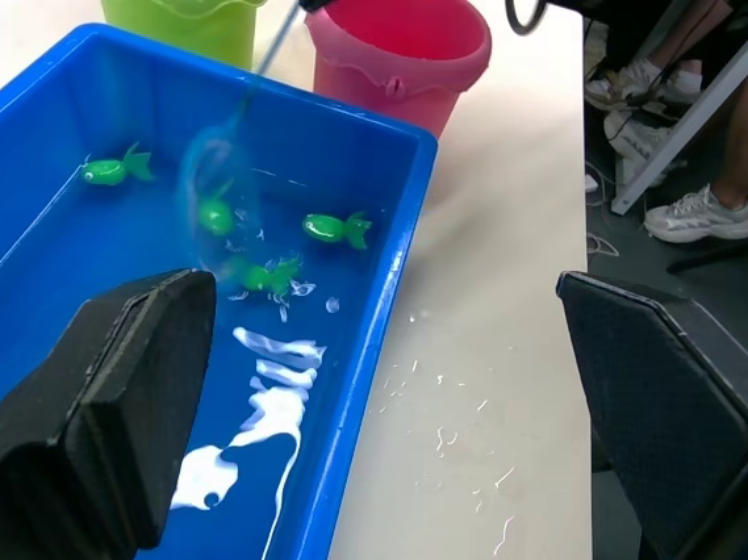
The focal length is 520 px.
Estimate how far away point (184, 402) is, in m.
0.08
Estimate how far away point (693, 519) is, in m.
0.06
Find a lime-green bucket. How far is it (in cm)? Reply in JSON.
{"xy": [216, 29], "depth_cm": 27.9}
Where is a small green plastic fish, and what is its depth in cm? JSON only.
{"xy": [101, 171], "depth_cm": 27.5}
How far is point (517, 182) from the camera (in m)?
0.39
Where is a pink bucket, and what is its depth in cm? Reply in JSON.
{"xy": [393, 58], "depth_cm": 25.6}
